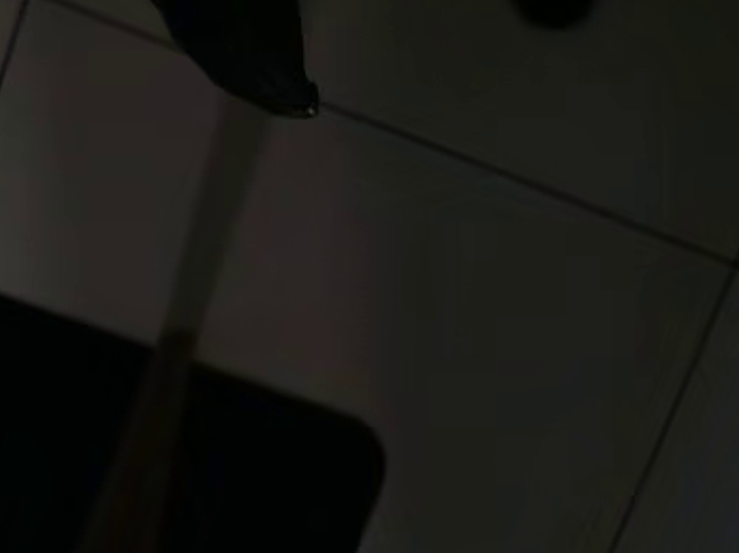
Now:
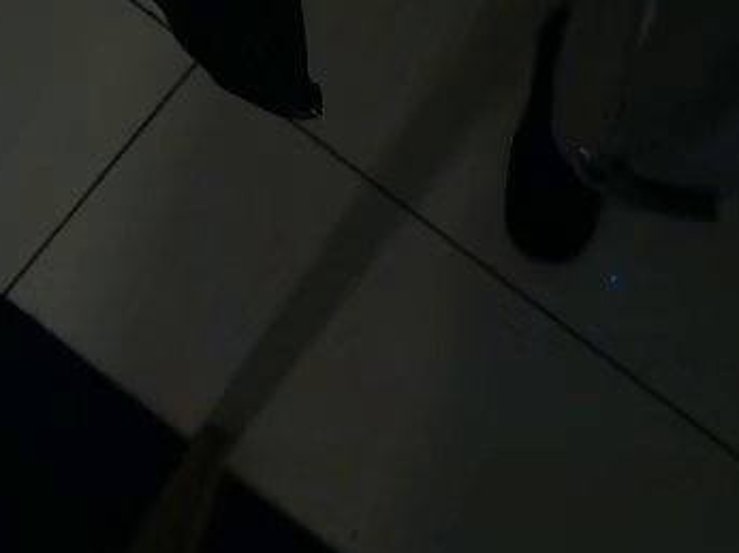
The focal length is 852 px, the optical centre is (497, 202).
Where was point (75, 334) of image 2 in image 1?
[19, 287]
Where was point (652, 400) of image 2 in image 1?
[556, 202]
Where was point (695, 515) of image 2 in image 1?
[618, 291]
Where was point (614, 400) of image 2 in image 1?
[521, 212]
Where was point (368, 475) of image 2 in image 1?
[321, 334]
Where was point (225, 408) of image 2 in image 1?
[177, 314]
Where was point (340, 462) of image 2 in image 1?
[294, 330]
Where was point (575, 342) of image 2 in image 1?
[472, 169]
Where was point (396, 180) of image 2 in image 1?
hidden
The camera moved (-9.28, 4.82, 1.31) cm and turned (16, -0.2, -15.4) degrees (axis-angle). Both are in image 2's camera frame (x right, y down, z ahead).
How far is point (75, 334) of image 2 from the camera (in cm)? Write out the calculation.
Same point in image 1: (19, 287)
Lens distortion: small
With the camera's turn undone = (19, 287) rotated by (-16, 0.2, 15.4) degrees = (-38, 396)
Parallax in x = -38 - 75 = -113 px
Pixels from centre = -38 - 497 = -535 px
Depth = (focal length * move right - pixels from centre * move ahead) / parallax = (852 * (-9.28) - (-535) * 1.31) / (-113) = (-7906.56 - (-700.85)) / (-113) = -7205.71 / (-113) = 63.8 cm
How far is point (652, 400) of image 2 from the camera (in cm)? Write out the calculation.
Same point in image 1: (556, 202)
Lens distortion: small
With the camera's turn undone = (556, 202) rotated by (-16, 0.2, 15.4) degrees = (526, 461)
Parallax in x = 526 - 652 = -126 px
Pixels from centre = 526 - 497 = 29 px
Depth = (focal length * move right - pixels from centre * move ahead) / parallax = (852 * (-9.28) - 29 * 1.31) / (-126) = (-7906.56 - 37.99) / (-126) = -7944.55 / (-126) = 63.1 cm
